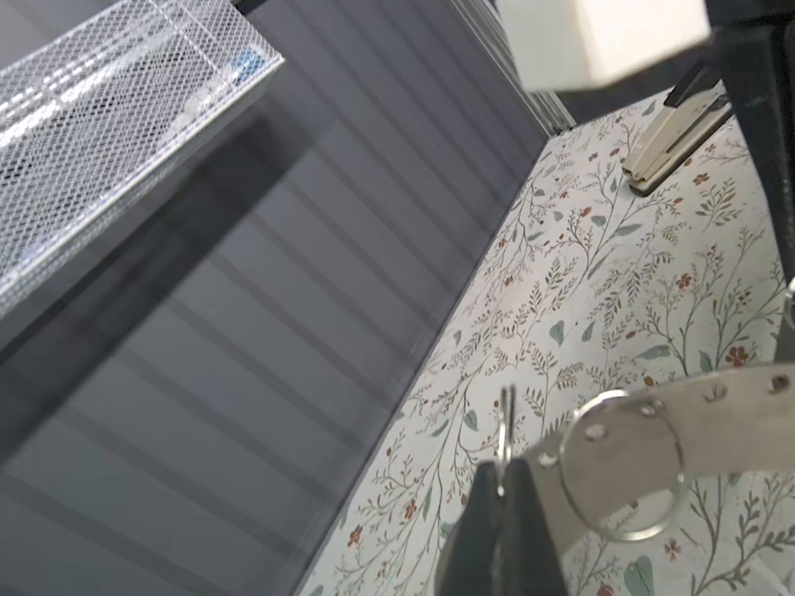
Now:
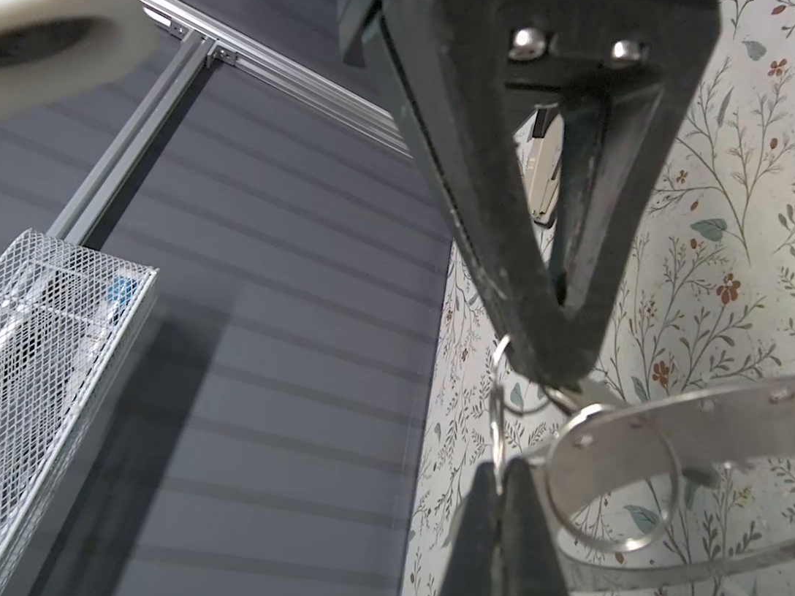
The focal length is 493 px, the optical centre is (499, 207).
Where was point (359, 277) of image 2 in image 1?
[432, 170]
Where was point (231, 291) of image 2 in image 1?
[323, 122]
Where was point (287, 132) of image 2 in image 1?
[419, 8]
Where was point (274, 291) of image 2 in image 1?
[358, 142]
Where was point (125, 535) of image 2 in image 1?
[164, 282]
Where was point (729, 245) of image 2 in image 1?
out of view
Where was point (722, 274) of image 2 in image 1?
out of view
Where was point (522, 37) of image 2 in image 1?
moved
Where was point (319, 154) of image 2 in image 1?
[439, 43]
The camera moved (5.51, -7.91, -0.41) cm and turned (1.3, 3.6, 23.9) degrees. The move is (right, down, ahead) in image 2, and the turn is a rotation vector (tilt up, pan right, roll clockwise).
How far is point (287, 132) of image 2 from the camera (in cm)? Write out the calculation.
In image 1: (419, 8)
Lens distortion: small, but non-square pixels can throw off triangulation
Estimated depth: about 76.6 cm
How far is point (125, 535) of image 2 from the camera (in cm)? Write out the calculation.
In image 1: (164, 282)
Lens distortion: small, but non-square pixels can throw off triangulation
Estimated depth: about 47.4 cm
